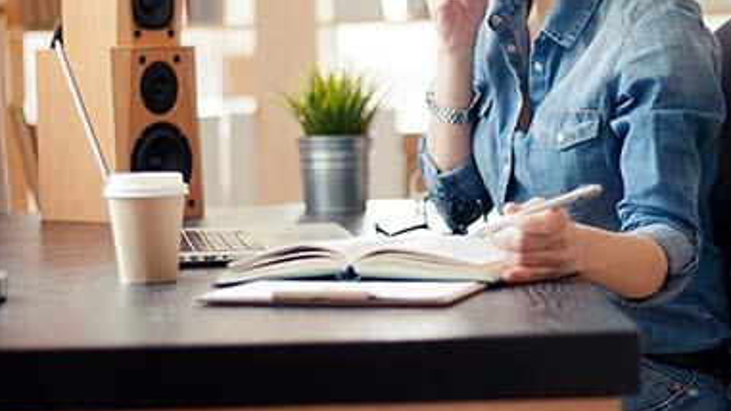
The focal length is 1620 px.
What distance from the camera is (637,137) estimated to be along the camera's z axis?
1.73 metres

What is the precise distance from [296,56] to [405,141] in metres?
0.31

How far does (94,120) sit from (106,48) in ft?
0.36

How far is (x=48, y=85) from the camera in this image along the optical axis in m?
2.50

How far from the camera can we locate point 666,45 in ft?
5.83

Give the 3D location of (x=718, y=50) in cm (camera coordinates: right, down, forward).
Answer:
(41, -18, 187)

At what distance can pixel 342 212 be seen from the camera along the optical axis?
2.50m

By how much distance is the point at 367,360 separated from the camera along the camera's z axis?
1.21m

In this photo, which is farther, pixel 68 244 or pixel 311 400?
pixel 68 244

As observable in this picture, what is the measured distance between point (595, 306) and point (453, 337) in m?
0.18

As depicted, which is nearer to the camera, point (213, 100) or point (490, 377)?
point (490, 377)

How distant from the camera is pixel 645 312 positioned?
6.08ft

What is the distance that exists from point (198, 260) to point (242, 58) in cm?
198

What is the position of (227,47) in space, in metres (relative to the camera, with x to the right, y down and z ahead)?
(-0.31, -0.36, 3.67)

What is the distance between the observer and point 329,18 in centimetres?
358

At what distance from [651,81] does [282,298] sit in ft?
1.84

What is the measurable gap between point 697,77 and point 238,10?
2.13 metres

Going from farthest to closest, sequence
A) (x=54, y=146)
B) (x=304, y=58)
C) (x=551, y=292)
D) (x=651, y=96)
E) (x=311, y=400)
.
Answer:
(x=304, y=58), (x=54, y=146), (x=651, y=96), (x=551, y=292), (x=311, y=400)

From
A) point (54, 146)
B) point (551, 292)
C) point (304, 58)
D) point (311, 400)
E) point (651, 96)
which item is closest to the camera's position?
point (311, 400)

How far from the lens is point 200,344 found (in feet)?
3.97

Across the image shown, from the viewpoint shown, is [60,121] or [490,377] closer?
[490,377]

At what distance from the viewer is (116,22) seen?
2.43m

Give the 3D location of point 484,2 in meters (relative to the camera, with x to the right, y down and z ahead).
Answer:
(0.16, -0.27, 2.12)
